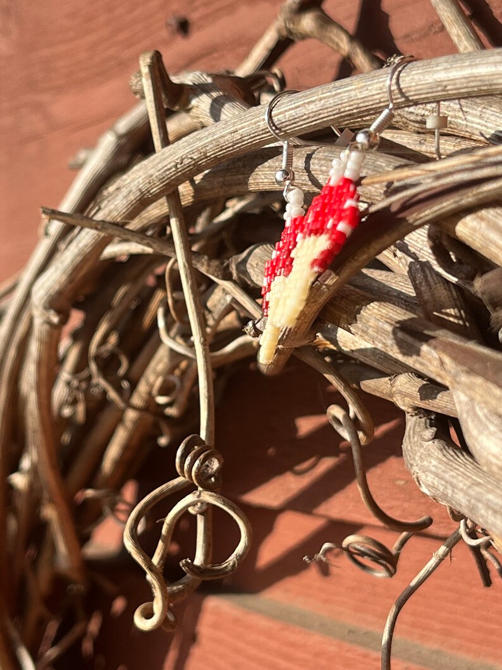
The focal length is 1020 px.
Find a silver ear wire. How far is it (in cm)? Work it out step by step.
Location: (286, 145)
Opposite edges: (274, 95), (285, 192)
Span in pixels = sqrt((285 - 274)^2 + (192 - 95)^2) = 98 px
Real span: about 1.9 cm
Distance from the camera = focal length * real span / span in pixels = 1020 * 1.9 / 98 = 19.8 cm
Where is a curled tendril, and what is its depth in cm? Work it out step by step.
Location: (360, 473)
Opposite edges: (328, 407), (401, 532)
Span in pixels = sqrt((401 - 328)^2 + (532 - 407)^2) = 145 px
Real span: about 3.0 cm
Distance from the camera = focal length * real span / span in pixels = 1020 * 3.0 / 145 = 21.1 cm
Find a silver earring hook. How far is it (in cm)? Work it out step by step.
Location: (387, 114)
Opposite edges: (365, 150), (403, 55)
Span in pixels = sqrt((403 - 365)^2 + (150 - 55)^2) = 102 px
Real span: about 1.8 cm
Distance from the camera = focal length * real span / span in pixels = 1020 * 1.8 / 102 = 18.0 cm
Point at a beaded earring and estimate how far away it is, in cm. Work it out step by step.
Location: (315, 228)
Opposite edges: (258, 360), (403, 57)
Span in pixels = sqrt((403 - 258)^2 + (360 - 57)^2) = 336 px
Real span: about 6.1 cm
Distance from the camera = focal length * real span / span in pixels = 1020 * 6.1 / 336 = 18.5 cm
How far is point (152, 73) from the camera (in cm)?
22.6
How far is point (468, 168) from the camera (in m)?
0.172
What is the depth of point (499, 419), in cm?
17.1
